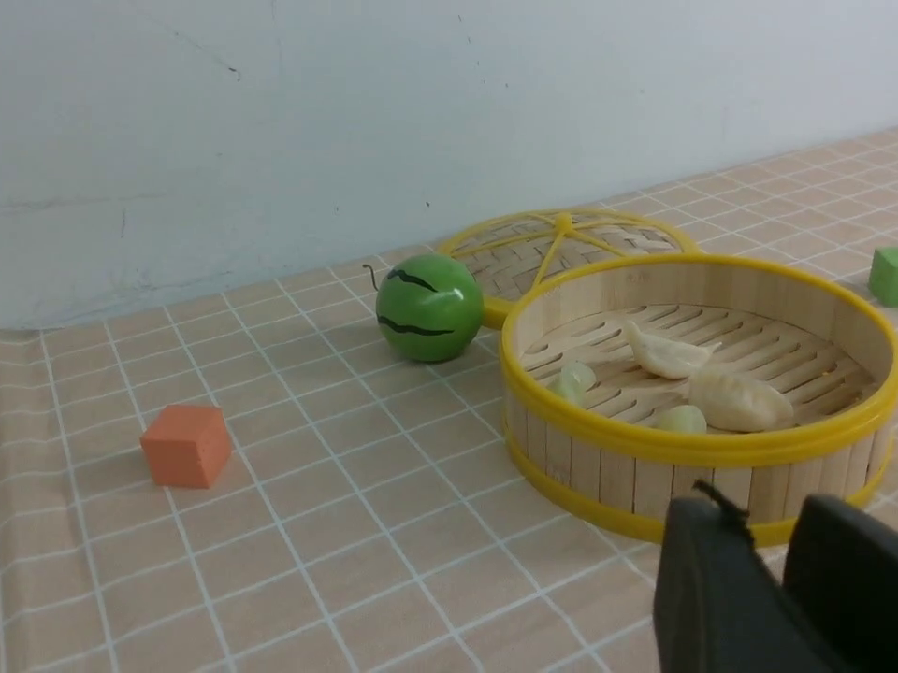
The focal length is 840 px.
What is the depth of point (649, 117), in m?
0.848
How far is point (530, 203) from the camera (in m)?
0.836
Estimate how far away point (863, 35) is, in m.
0.913
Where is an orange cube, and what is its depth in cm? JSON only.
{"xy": [185, 437], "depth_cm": 48.2}
